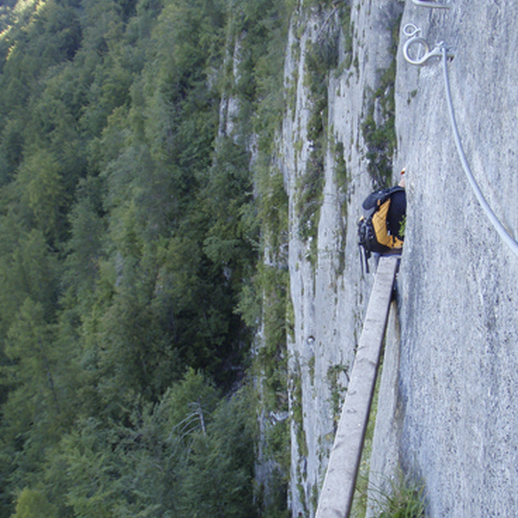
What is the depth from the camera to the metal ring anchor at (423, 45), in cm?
302.3
